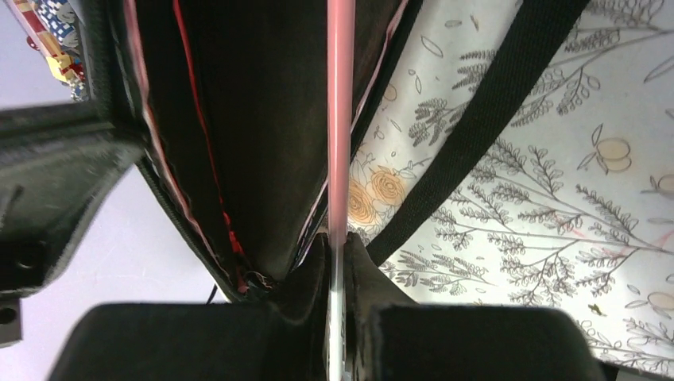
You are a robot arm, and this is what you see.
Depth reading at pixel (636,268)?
About 13.8cm.

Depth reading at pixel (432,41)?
About 14.8cm.

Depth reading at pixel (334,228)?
About 12.2cm.

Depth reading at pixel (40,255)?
About 13.1cm.

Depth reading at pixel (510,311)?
About 3.3cm.

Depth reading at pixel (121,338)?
About 3.2cm.

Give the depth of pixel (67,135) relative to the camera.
About 9.7cm.

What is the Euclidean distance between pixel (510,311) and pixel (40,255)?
About 16.4cm.

